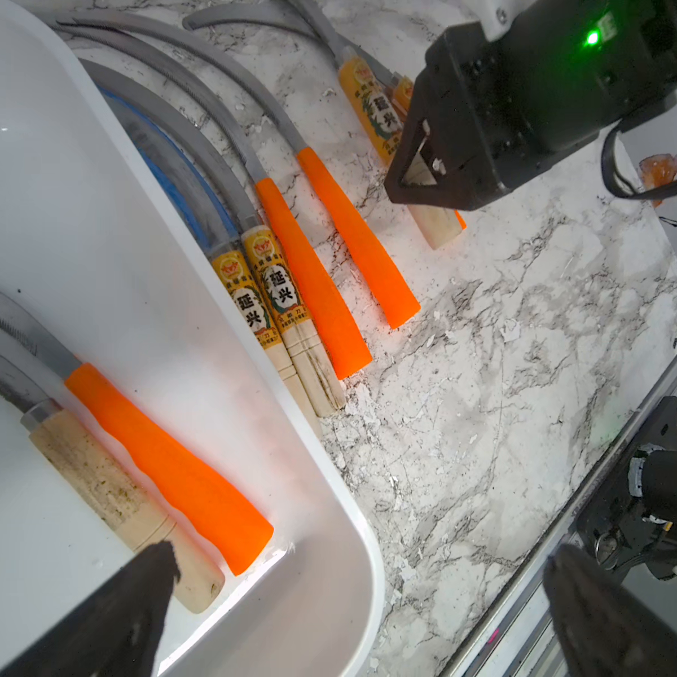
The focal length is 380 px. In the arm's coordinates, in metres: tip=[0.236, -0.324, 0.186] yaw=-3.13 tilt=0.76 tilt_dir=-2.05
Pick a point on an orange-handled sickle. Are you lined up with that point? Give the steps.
Orange-handled sickle: pixel (222, 515)
Spot straight below the gripper: (246, 472)
Error right in the image ≈ -0.016 m
Error up in the image ≈ -0.021 m
Image right, in the arm's axes = (cos(yaw), sin(yaw)) = (cos(-3.13), sin(-3.13)) = (-1.000, -0.012)
Image up, in the arm's axes = (-sin(yaw), cos(yaw)) = (0.012, -1.000)
Move = error right × image right + error up × image up = -0.016 × (-1.000, -0.012) + (-0.021) × (0.012, -1.000) = (0.016, 0.021) m
New position = tip + move = (0.236, -0.324) + (0.016, 0.021) = (0.252, -0.303) m
Length of the move = √(0.016² + 0.021²) = 0.026 m
Lined up (within 0.02 m)? 0.026 ≥ 0.02, so no
